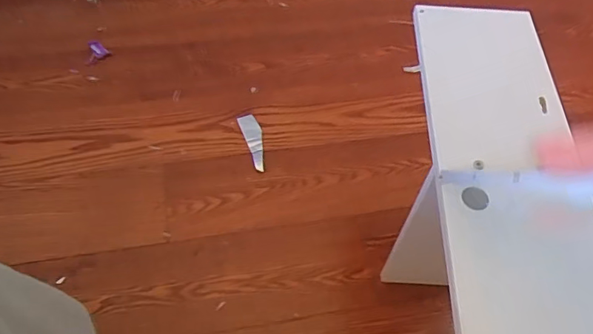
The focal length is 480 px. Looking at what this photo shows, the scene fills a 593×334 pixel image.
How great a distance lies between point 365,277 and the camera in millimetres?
717

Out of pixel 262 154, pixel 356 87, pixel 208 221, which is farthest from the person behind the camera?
pixel 356 87

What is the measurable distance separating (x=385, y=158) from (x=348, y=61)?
239 mm

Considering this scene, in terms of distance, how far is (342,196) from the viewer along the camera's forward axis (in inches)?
31.08

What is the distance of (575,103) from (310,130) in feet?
1.685

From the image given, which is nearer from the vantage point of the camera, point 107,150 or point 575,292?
point 575,292

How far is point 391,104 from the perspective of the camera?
905 mm

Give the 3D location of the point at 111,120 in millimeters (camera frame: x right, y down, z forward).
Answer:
(-328, -82, 845)

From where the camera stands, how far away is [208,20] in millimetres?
983

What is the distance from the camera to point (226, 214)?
2.485ft

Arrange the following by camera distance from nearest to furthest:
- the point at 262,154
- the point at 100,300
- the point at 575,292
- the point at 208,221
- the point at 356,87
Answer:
the point at 575,292 → the point at 100,300 → the point at 208,221 → the point at 262,154 → the point at 356,87

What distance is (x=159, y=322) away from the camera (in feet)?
2.174

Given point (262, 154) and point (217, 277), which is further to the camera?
point (262, 154)

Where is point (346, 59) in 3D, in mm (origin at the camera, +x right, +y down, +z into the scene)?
(100, -216, 957)

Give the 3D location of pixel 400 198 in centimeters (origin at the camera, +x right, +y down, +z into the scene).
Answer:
(17.0, 5.1, 78.0)

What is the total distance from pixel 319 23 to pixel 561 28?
21.37 inches

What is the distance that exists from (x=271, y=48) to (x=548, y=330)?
2.416ft

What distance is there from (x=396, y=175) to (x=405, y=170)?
0.021 metres

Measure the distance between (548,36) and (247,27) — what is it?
0.657 metres

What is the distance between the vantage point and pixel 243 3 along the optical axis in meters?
1.029

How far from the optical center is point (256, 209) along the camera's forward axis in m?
0.765

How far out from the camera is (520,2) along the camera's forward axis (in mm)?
1112
